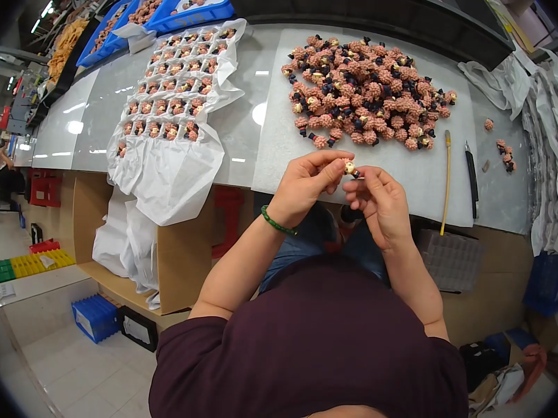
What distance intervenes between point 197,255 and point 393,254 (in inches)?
18.00

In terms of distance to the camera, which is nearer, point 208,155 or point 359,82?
point 359,82

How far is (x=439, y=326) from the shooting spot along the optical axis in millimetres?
227

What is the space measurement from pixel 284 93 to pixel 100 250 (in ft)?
2.27

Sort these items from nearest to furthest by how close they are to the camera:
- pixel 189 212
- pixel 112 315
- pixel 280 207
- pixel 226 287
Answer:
pixel 280 207
pixel 226 287
pixel 189 212
pixel 112 315

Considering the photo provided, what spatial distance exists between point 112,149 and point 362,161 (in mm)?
504

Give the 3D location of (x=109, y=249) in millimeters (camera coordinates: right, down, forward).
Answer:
(-544, 129, 519)

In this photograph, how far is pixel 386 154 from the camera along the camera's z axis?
0.30 metres

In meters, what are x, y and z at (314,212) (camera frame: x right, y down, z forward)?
(0.105, 0.011, 0.628)

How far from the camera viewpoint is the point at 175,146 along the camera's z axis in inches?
12.86

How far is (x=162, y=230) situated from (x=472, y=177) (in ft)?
2.06

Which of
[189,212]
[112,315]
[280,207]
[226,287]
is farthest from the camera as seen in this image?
[112,315]

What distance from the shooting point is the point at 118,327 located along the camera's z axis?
1177mm

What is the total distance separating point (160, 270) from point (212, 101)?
0.38 m

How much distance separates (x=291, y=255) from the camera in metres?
0.49

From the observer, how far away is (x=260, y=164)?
1.088 feet

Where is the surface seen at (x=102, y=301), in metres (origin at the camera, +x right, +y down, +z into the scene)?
(-1.524, 0.802, 1.249)

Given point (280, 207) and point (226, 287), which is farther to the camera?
point (226, 287)

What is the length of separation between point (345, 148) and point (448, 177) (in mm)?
185

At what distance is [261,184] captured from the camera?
0.34 m

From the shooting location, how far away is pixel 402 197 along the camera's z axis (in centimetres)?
24.3

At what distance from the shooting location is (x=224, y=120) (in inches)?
13.73

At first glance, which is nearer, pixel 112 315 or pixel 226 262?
pixel 226 262
